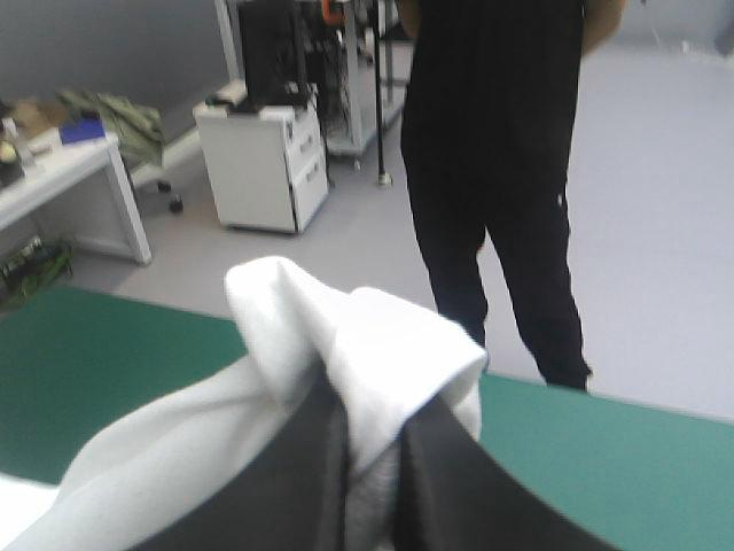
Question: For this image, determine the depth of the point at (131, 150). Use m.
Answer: 2.498 m

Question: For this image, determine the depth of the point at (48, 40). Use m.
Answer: 2.497 m

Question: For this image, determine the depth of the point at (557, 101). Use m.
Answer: 1.054 m

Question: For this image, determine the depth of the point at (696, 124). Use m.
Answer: 3.284 m

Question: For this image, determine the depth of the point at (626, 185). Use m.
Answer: 2.717 m

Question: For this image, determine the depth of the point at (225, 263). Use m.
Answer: 2.390 m

